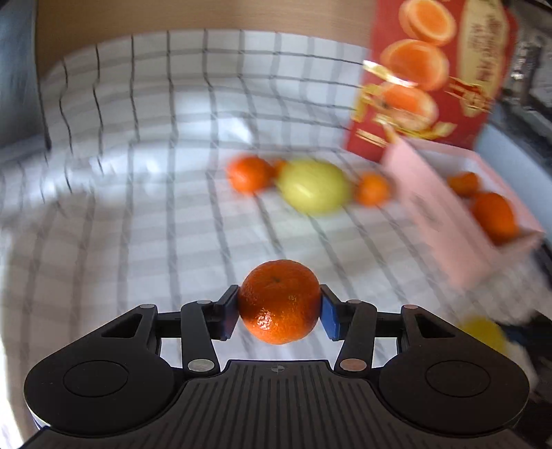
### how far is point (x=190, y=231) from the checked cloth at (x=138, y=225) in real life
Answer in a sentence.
The distance of the checked cloth at (x=138, y=225) from point (x=190, y=231) is about 5.6 cm.

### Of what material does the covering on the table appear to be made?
The table covering appears to be made of fabric.

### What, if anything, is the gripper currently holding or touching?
A round orange fruit

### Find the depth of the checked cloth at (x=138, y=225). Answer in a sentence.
The range from the camera to the checked cloth at (x=138, y=225) is 23.2 cm.

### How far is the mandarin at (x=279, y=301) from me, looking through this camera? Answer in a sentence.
The camera is separated from the mandarin at (x=279, y=301) by 12.2 cm.

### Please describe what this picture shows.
A black two-fingered gripper is positioned over a table covered with a white cloth with dark grid lines, with several orange and yellow-green fruits, a pink container and a red package decorated with oranges in view.

